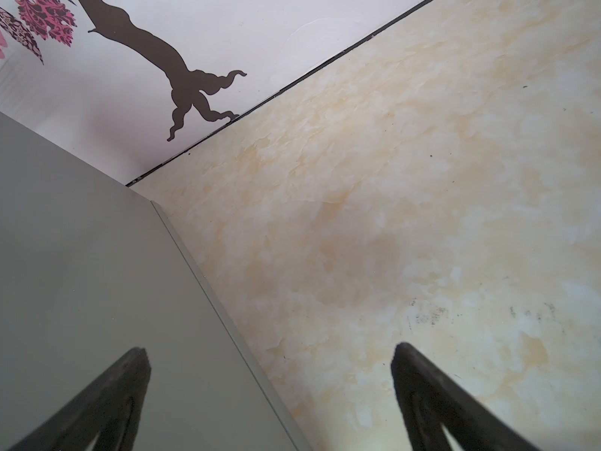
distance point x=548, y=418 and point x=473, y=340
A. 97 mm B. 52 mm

B. 52 mm

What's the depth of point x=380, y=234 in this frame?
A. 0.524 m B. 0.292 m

B. 0.292 m

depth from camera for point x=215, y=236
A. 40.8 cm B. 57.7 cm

A. 40.8 cm

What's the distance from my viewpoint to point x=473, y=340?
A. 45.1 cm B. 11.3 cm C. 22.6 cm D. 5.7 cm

C. 22.6 cm

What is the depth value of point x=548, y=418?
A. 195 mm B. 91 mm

A. 195 mm

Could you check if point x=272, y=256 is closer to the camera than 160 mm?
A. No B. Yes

A. No

